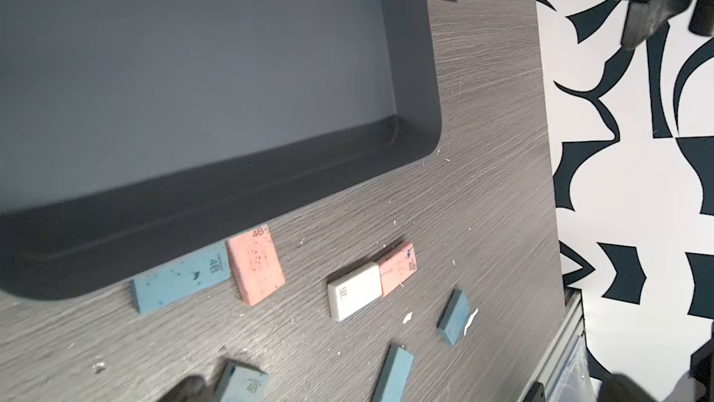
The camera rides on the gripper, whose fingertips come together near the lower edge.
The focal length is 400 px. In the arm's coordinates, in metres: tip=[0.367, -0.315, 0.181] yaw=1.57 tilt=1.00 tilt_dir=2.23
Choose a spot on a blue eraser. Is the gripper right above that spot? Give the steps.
Blue eraser: at (200, 269)
Going straight down, the gripper lands at: (150, 304)
Offset right in the image ≈ 0.022 m
Offset up in the image ≈ 0.013 m
Image right, in the arm's axes = (cos(yaw), sin(yaw)) = (cos(1.57), sin(1.57)) = (0.001, 1.000)
Image up, in the arm's axes = (-sin(yaw), cos(yaw)) = (-1.000, 0.001)
Move = offset right * image right + offset up * image up = 0.022 * (0.001, 1.000) + 0.013 * (-1.000, 0.001) = (-0.013, 0.022) m
Goal = tip + move = (0.367, -0.315) + (-0.013, 0.022) = (0.354, -0.293) m
Length of the move = sqrt((-0.013)^2 + 0.022^2) = 0.026 m
Lined up (within 0.02 m)? 0.026 >= 0.02, so no
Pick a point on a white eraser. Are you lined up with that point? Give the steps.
White eraser: at (356, 289)
Going straight down, the gripper lands at: (150, 304)
Offset right in the image ≈ 0.139 m
Offset up in the image ≈ -0.015 m, after correcting for the viewing angle (in raw pixels, the point is above the landing spot)
Image right, in the arm's axes = (cos(yaw), sin(yaw)) = (cos(1.57), sin(1.57)) = (0.001, 1.000)
Image up, in the arm's axes = (-sin(yaw), cos(yaw)) = (-1.000, 0.001)
Move = offset right * image right + offset up * image up = 0.139 * (0.001, 1.000) + (-0.015) * (-1.000, 0.001) = (0.015, 0.139) m
Goal = tip + move = (0.367, -0.315) + (0.015, 0.139) = (0.382, -0.176) m
Length of the move = sqrt(0.015^2 + 0.139^2) = 0.140 m
Lined up (within 0.02 m)? 0.140 >= 0.02, so no
